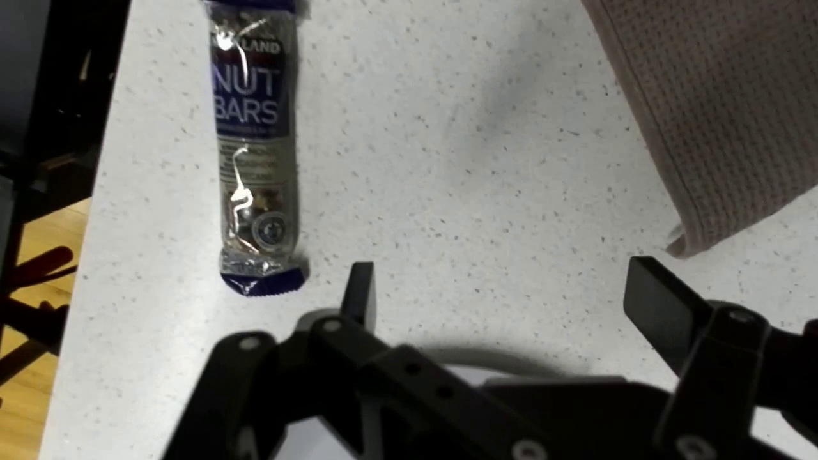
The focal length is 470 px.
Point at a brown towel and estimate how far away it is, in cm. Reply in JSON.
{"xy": [735, 95], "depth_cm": 22.3}
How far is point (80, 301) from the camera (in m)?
0.27
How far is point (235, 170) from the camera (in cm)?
22.6
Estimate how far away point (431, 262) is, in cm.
26.1
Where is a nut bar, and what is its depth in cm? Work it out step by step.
Pixel: (253, 140)
Edges: (218, 148), (296, 146)
Apparent span = √((296 - 218)² + (148 - 146)²) = 78 px
Physical span ≈ 3.6 cm
Depth = focal length · physical span / apparent span = 470 · 3.6 / 78 = 21.7 cm
